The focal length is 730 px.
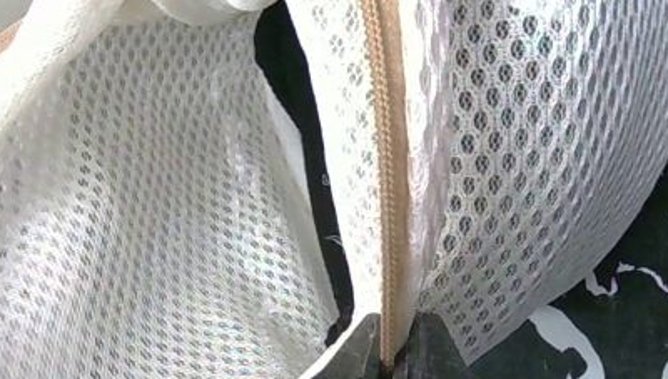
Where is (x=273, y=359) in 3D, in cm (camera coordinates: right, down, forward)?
(-1.8, 5.3, 22.6)

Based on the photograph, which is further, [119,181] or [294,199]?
[294,199]

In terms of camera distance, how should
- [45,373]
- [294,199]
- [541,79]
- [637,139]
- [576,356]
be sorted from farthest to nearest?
[294,199] → [576,356] → [45,373] → [637,139] → [541,79]

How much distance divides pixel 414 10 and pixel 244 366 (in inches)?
5.54

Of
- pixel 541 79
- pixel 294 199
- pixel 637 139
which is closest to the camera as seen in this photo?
pixel 541 79

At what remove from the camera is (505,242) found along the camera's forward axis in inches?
5.44

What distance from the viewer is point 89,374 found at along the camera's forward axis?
199 mm

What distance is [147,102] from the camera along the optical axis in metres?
0.230

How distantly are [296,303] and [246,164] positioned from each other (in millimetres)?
52

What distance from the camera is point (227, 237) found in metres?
0.245

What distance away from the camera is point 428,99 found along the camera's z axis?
0.113 meters

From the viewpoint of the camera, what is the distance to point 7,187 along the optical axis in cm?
20.3

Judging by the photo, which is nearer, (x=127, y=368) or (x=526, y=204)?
(x=526, y=204)

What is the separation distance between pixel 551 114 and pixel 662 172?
75 millimetres

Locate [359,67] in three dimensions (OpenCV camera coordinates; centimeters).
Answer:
(0.4, -1.9, 11.6)

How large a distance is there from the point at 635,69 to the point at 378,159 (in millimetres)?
71

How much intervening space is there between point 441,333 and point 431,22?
2.04 inches

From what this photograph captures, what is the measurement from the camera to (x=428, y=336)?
121mm

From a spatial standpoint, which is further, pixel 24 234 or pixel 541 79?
pixel 24 234

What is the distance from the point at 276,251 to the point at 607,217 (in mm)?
119

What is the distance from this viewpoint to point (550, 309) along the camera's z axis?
0.728ft

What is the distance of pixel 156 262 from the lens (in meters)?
0.227

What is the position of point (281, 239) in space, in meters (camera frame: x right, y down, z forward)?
(-0.017, 0.017, 0.252)
